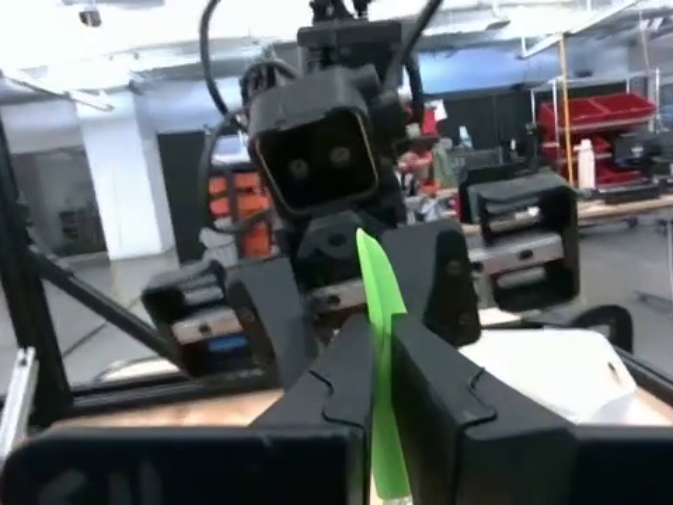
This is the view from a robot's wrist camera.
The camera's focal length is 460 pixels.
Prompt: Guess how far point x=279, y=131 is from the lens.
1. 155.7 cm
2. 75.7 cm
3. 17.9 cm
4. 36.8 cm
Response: 3. 17.9 cm

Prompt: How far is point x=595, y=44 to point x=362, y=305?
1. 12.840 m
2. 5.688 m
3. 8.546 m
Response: 2. 5.688 m

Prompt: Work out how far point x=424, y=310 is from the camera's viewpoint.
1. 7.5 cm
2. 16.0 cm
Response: 2. 16.0 cm

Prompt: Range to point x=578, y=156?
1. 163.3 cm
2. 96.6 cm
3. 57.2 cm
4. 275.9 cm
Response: 4. 275.9 cm

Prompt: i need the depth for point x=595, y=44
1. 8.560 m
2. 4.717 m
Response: 2. 4.717 m

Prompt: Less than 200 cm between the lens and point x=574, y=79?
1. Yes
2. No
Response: 2. No

